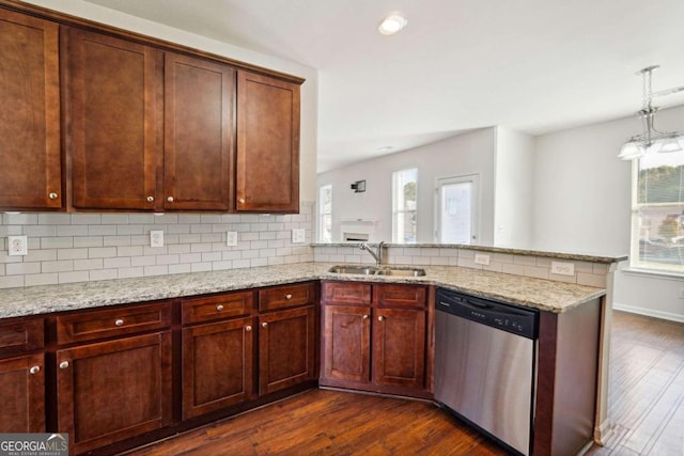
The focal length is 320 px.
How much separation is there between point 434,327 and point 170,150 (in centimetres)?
205

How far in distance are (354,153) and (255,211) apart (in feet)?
15.1

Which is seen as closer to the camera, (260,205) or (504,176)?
(260,205)

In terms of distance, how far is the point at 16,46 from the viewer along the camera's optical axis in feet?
5.23

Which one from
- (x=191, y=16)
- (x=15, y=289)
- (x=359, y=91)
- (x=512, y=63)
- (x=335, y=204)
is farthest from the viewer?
(x=335, y=204)

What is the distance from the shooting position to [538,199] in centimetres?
520

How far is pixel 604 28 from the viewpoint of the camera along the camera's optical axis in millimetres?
2266

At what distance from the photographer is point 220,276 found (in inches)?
88.9

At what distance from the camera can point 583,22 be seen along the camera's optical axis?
2199mm

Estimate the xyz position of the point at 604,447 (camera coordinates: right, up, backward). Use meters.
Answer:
(1.50, -1.26, -1.82)

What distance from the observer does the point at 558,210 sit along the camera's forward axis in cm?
496

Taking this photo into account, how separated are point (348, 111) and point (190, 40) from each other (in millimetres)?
2091

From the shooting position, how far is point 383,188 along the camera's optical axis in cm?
694

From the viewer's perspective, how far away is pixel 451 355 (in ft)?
6.64

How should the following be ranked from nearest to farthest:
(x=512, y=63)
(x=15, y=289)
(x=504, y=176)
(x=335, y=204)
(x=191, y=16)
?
(x=15, y=289) → (x=191, y=16) → (x=512, y=63) → (x=504, y=176) → (x=335, y=204)

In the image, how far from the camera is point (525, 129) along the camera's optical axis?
4.82 metres

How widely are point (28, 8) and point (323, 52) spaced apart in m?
1.76

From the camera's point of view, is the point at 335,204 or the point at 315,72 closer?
the point at 315,72

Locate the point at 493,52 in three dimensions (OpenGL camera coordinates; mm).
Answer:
(1227, 1423, -2582)

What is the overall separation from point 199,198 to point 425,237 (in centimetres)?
449

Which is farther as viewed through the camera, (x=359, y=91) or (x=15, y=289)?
(x=359, y=91)

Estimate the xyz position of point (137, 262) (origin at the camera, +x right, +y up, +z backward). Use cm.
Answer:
(-139, -23, -217)

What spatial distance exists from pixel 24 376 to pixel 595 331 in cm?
293
